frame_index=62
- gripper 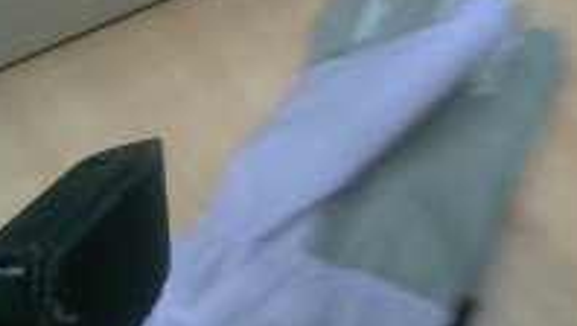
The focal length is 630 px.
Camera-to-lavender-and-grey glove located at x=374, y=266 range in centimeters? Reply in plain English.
Approximately 21.5 centimeters.

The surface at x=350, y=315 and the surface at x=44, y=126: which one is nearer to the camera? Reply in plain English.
The surface at x=350, y=315.

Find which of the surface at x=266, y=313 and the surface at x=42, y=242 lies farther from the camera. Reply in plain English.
The surface at x=266, y=313 is deeper.

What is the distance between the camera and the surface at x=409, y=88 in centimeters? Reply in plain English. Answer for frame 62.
I'd estimate 22.8 centimeters.

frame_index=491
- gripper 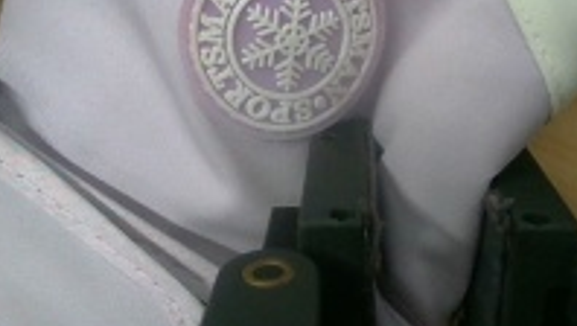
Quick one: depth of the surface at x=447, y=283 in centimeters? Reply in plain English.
9.0 centimeters, roughly.

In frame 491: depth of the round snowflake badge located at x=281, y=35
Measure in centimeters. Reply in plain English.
8.4 centimeters.

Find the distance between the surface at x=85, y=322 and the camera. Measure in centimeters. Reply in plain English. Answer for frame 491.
Approximately 8.6 centimeters.

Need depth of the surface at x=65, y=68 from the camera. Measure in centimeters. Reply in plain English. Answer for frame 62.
The depth is 30.4 centimeters.

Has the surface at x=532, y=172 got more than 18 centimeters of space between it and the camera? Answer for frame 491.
No.

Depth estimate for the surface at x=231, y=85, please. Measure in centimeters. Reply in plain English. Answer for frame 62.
I'd say 29.4 centimeters.

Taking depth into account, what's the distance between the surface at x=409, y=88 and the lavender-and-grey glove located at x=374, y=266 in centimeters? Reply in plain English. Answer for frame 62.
Roughly 6.6 centimeters.

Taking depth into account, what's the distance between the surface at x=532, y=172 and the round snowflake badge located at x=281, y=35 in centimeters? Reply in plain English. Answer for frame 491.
It comes to 4.0 centimeters.

